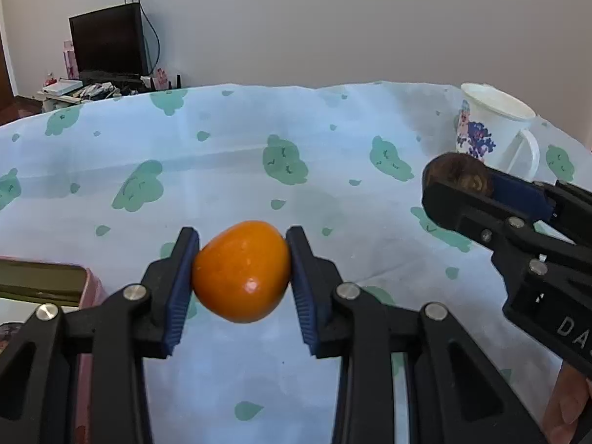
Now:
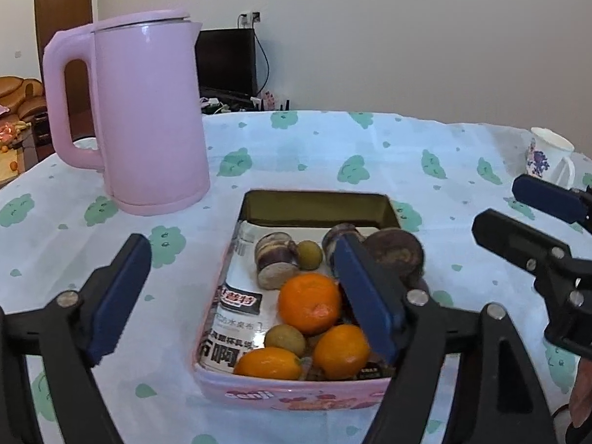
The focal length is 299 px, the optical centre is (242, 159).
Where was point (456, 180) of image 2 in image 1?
[320, 185]
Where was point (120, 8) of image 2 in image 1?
[20, 0]
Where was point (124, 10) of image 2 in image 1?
[24, 2]
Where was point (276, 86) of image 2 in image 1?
[168, 61]
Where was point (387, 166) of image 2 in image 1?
[199, 171]
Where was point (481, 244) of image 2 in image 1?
on the gripper
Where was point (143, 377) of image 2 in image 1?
out of view
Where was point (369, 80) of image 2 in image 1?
[265, 43]
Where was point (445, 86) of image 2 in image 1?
[354, 42]
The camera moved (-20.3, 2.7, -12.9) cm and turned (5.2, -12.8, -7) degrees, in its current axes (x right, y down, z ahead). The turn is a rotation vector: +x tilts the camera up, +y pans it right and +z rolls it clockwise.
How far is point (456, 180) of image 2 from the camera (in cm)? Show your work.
Same point in image 1: (320, 185)
Lens distortion: too large to triangulate
Estimated depth ≈ 38.0 cm
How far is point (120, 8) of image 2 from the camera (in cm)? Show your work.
Same point in image 1: (20, 0)
Lens distortion: too large to triangulate
Estimated depth ≈ 302.2 cm
